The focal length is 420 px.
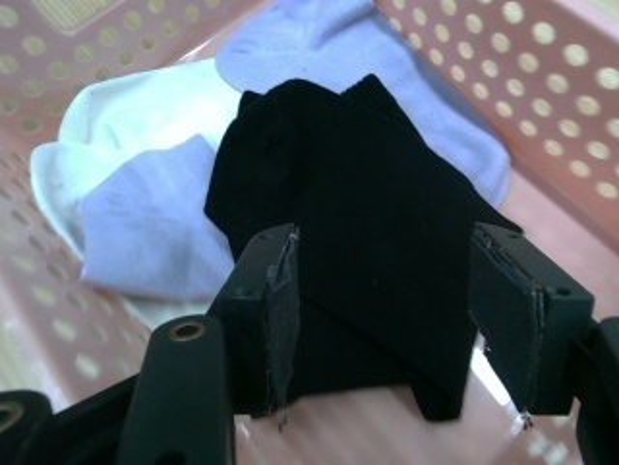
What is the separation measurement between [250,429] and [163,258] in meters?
0.084

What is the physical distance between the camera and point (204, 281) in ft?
0.646

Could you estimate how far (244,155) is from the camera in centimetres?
21.0

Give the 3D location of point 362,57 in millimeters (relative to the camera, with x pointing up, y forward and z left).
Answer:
(97, 230, -30)

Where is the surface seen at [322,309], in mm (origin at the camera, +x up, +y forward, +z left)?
(-34, 188, -6)

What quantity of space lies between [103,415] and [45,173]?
0.178 m

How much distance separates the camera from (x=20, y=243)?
15.9 cm

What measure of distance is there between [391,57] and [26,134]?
198 millimetres

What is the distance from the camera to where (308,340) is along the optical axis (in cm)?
18.7

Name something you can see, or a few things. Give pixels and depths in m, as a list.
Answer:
- black sock [364,223]: 0.196 m
- white sock [132,117]: 0.243 m
- lilac sock [354,49]: 0.231 m

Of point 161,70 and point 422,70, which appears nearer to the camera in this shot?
point 422,70

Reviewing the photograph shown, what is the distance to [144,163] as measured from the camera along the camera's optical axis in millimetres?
224

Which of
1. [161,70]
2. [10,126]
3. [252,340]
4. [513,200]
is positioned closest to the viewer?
[252,340]

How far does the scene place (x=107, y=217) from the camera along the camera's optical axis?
0.649ft

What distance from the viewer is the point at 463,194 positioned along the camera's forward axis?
19.4 centimetres

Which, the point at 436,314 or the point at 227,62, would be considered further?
the point at 227,62

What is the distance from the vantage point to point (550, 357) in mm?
69

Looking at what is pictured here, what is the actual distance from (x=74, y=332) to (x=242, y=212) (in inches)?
3.39
